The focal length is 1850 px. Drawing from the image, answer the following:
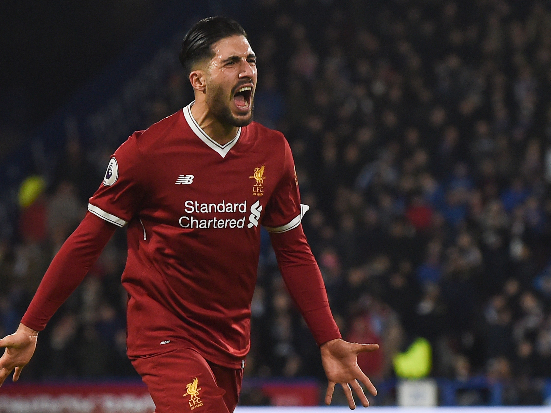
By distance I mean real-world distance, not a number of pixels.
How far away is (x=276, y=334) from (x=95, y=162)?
7362 millimetres

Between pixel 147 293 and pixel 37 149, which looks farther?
pixel 37 149

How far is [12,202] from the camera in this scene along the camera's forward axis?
28.4m

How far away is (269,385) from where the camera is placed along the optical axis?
19126mm

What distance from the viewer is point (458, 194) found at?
23.8 meters

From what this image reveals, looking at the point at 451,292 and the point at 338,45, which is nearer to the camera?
the point at 451,292

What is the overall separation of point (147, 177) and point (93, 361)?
13.7 m

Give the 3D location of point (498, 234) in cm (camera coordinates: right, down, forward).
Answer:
(273, 34, 2269)

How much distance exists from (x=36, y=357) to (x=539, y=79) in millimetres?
9604

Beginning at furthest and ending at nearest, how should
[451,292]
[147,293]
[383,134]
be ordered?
[383,134], [451,292], [147,293]

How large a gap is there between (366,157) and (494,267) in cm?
350

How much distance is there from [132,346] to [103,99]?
26.6 meters

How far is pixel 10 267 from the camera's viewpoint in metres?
23.3

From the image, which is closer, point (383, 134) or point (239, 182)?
point (239, 182)

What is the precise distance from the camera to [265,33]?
1265 inches

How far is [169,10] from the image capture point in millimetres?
35826

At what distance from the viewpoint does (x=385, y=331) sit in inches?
823

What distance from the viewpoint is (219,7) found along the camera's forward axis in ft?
115

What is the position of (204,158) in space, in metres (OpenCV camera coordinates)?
(-0.27, -0.18, 7.11)

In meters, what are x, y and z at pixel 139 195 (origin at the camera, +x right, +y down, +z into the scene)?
(-0.51, -0.04, 6.97)

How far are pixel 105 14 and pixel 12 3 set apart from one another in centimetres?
199

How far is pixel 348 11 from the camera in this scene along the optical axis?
31055 millimetres

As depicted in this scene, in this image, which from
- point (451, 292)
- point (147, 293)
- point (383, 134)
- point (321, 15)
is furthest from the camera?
point (321, 15)
